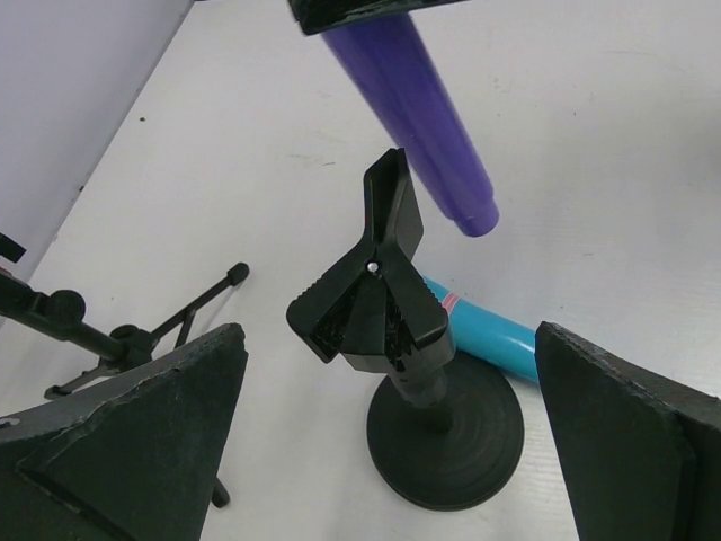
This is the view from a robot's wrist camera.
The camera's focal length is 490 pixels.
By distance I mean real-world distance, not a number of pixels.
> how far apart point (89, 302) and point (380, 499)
Straight line: 0.338 m.
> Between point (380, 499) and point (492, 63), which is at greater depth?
Point (492, 63) is further away.
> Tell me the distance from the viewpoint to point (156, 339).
It's about 0.374 m away.
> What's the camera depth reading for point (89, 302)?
About 0.480 m from the camera.
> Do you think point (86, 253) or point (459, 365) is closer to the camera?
Point (459, 365) is closest.
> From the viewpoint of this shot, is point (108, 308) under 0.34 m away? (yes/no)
no
